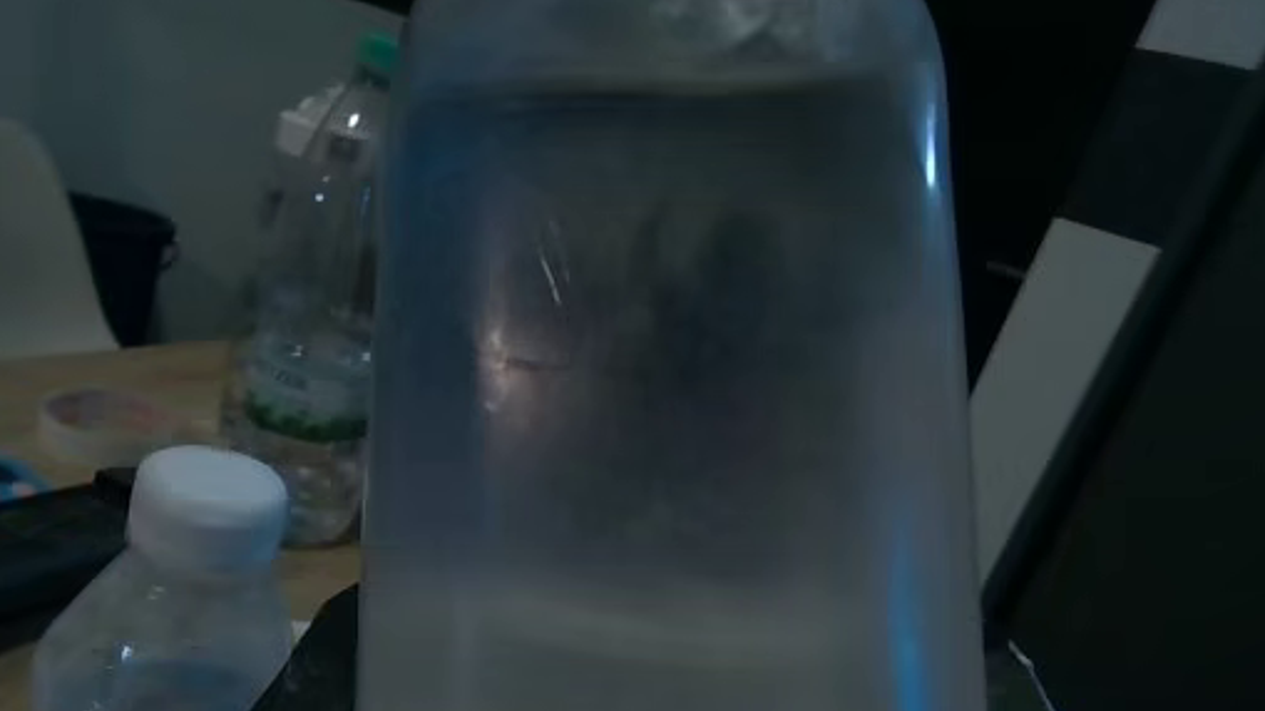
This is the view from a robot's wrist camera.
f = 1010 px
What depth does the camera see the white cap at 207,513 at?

19.2 cm.

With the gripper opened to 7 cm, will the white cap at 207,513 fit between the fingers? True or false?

True.

